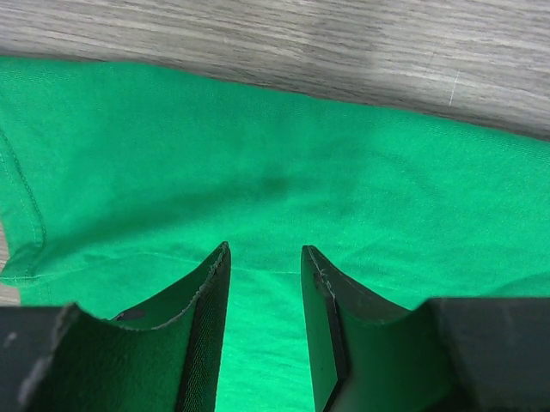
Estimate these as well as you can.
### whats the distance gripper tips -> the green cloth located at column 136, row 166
Something like 8.1 cm.

